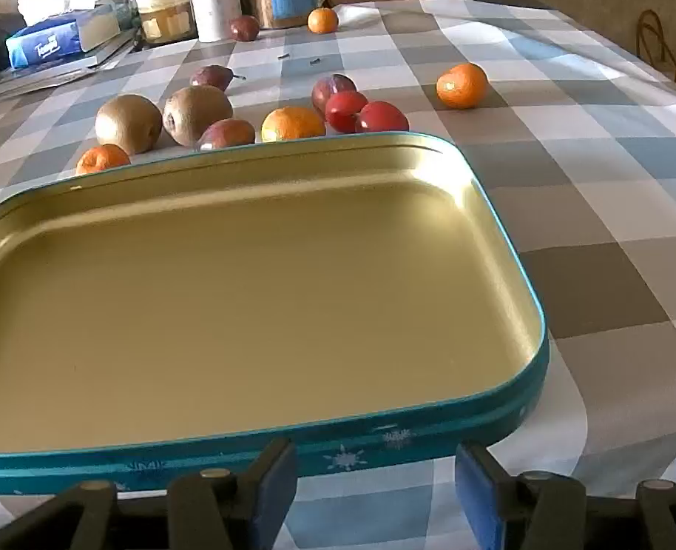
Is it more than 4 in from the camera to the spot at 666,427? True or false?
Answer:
true
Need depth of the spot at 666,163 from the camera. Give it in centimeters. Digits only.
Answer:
33.8
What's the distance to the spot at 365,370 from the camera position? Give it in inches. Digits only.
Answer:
8.8
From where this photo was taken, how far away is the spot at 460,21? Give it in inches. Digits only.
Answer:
24.3
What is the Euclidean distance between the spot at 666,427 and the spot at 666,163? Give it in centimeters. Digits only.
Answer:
22.7
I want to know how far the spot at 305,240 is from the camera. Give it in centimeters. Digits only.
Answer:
29.5
